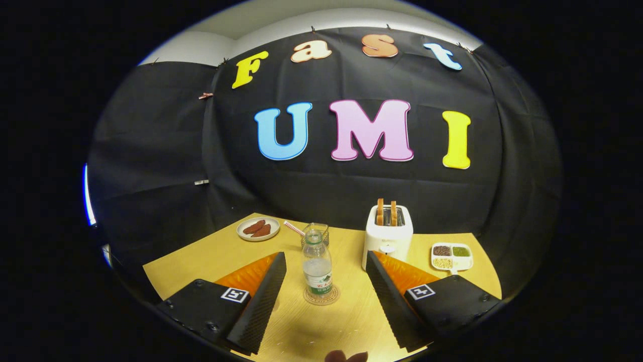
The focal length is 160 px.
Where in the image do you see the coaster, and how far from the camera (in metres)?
[324,301], 0.279 metres

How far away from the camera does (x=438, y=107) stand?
505mm

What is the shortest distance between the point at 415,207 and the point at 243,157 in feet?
3.13

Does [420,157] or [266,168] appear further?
[266,168]

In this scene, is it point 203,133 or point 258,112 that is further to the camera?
point 203,133

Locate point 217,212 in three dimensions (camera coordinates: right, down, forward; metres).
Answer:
(-0.774, 0.208, 0.986)

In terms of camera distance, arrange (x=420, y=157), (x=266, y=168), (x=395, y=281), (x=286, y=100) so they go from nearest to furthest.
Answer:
(x=395, y=281)
(x=420, y=157)
(x=286, y=100)
(x=266, y=168)

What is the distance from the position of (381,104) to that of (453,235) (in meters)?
0.70

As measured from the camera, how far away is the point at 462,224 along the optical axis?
1.873 feet

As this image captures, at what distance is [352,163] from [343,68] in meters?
0.55

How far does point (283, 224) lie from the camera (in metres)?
0.71

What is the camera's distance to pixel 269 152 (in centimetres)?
80.5

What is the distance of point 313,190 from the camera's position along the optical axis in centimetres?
77.0

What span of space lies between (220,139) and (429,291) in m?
1.24

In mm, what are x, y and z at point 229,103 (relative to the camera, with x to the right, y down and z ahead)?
(-652, -652, 830)

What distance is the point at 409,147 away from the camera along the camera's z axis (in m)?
0.59

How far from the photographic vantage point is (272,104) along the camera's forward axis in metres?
0.74

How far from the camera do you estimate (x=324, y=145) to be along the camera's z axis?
0.70 m

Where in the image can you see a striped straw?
(294, 229)
